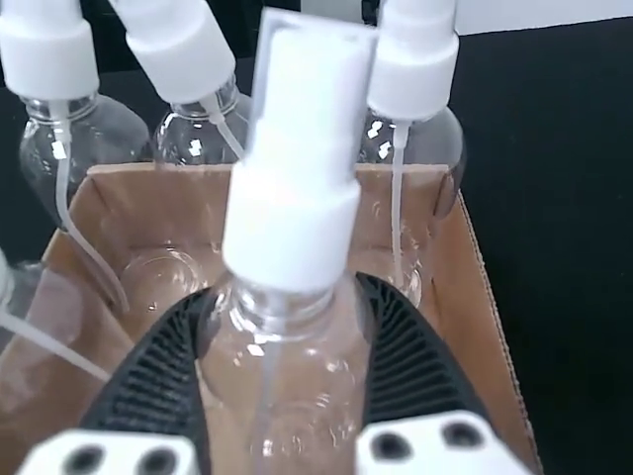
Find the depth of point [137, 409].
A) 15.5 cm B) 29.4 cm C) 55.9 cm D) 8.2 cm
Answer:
D
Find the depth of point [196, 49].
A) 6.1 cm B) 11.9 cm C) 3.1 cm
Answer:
B
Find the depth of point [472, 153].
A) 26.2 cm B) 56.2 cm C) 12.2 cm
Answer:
A
